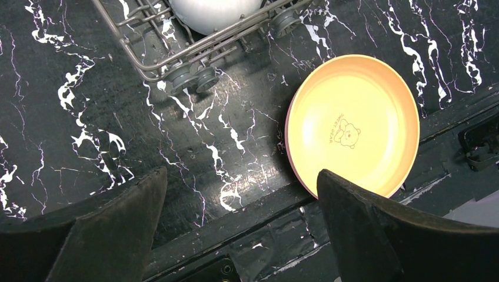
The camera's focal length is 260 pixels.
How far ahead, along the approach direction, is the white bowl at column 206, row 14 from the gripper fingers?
about 20.4 centimetres
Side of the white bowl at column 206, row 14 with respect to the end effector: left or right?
left
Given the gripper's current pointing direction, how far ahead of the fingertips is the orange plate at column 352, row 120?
about 16.7 centimetres
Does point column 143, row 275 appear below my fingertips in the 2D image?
yes
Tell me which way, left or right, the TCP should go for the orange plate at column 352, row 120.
right
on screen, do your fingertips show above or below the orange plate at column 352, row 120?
below
